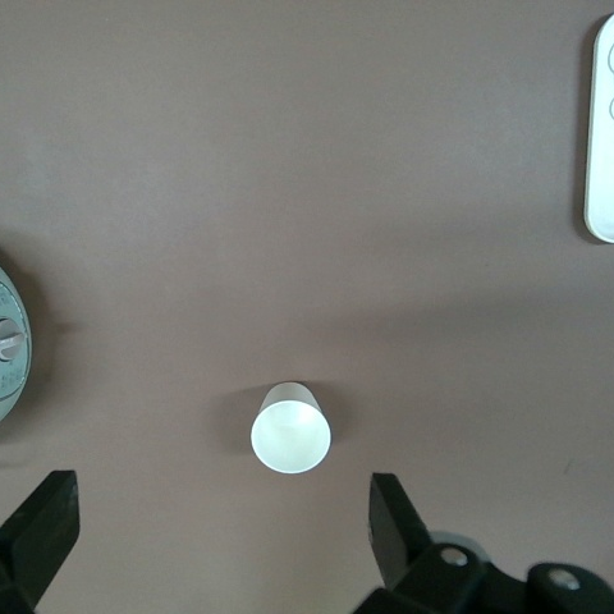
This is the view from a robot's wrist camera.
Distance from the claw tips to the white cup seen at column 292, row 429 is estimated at 32 cm.
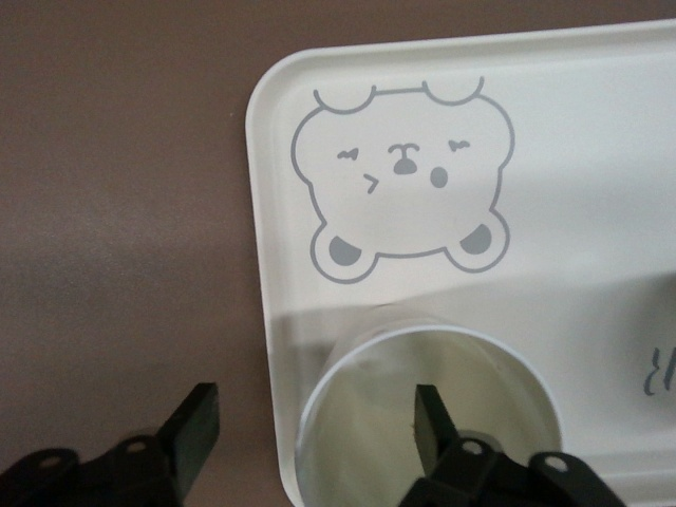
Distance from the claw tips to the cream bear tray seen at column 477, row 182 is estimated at 13 cm.
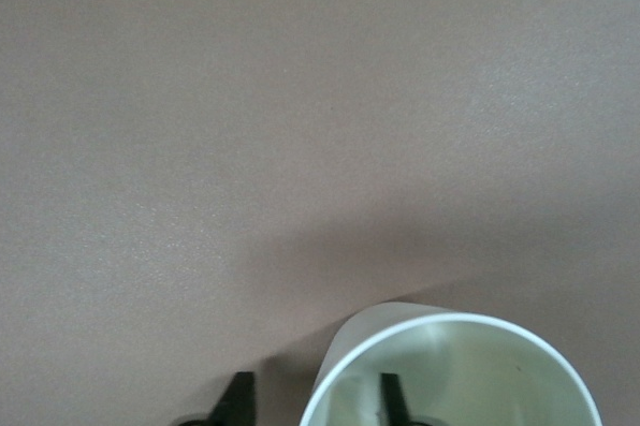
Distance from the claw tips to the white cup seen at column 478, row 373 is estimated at 7 cm.
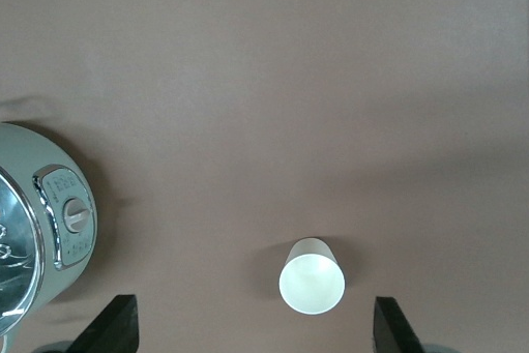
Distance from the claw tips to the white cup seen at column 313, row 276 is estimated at 31 cm.
